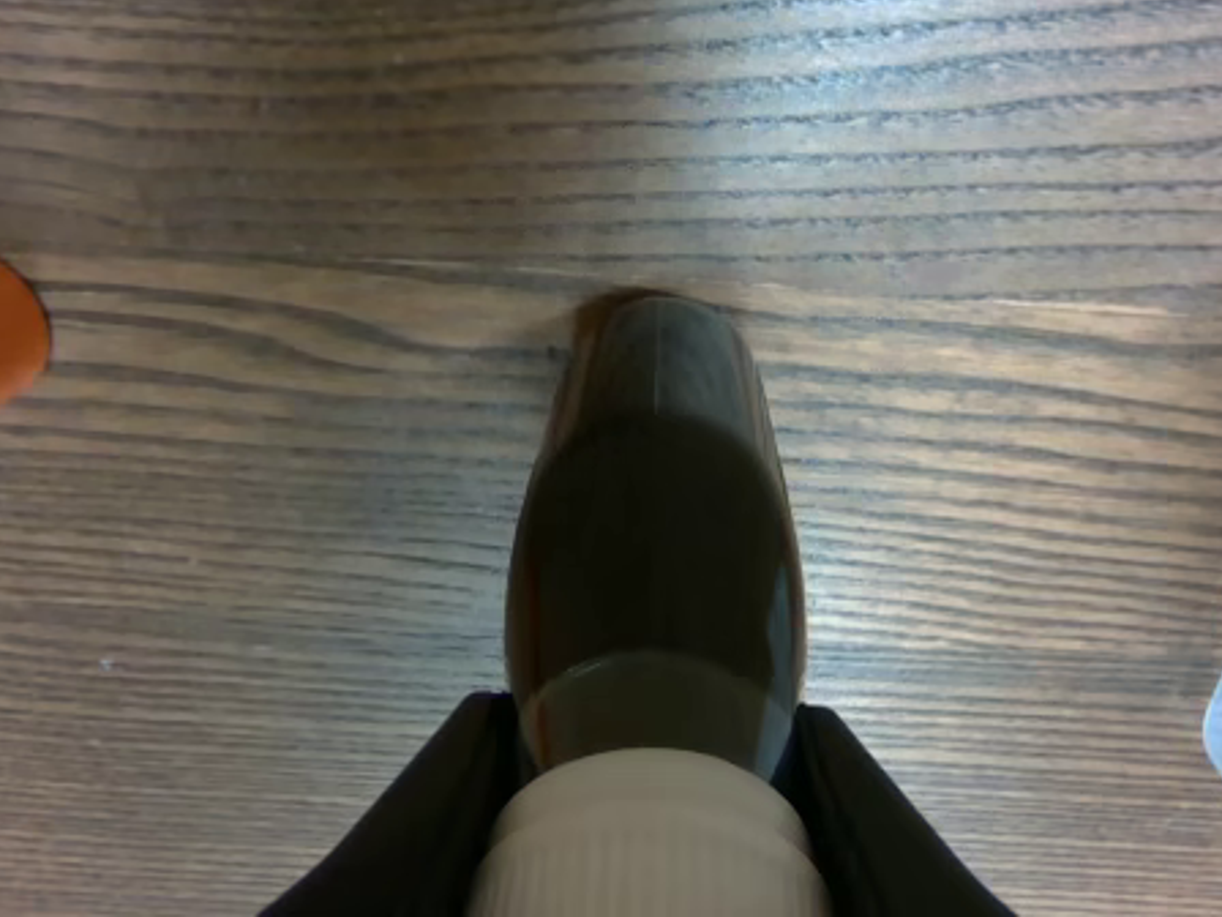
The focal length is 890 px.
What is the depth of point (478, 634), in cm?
17.6
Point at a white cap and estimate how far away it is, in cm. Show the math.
Pixel: (639, 833)
Edges: (495, 832), (803, 832)
Span in pixels = 803 - 495 = 308 px
Real span ≈ 2.4 cm
Distance from the camera = focal length × real span / span in pixels = 890 × 2.4 / 308 = 6.9 cm
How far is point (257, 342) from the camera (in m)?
0.150
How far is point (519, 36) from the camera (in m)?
0.131
